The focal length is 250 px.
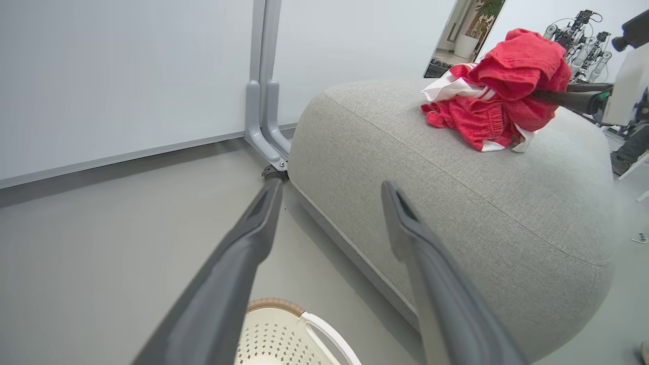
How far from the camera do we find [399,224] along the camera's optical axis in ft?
0.280

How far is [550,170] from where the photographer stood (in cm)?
36.1

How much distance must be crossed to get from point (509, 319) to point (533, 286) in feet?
0.178

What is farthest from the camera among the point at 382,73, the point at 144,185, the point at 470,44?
the point at 470,44

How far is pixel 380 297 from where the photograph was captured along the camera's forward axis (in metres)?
0.537

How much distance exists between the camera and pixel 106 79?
472 millimetres

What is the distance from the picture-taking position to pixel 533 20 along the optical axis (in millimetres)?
2840

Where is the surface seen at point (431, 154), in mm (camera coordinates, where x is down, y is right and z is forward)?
(-31, 155, 363)

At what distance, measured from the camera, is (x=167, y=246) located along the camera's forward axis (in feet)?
1.680

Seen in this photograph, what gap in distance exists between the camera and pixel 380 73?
3.474 ft

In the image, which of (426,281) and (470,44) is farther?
(470,44)

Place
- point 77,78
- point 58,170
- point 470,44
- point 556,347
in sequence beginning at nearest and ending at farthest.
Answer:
1. point 556,347
2. point 77,78
3. point 58,170
4. point 470,44

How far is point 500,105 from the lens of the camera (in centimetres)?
35.0

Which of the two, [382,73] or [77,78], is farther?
[382,73]

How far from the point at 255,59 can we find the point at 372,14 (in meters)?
0.460

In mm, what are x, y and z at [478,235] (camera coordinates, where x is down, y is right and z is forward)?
(75, 193, 310)

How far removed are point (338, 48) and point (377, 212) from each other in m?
0.656

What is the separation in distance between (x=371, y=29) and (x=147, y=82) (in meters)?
0.731

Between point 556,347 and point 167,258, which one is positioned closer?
point 556,347

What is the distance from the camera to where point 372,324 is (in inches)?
19.29

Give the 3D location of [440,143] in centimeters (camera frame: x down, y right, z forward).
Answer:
(-5.0, 17.5, 37.6)

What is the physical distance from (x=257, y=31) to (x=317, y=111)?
31.9cm

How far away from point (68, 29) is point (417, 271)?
632mm
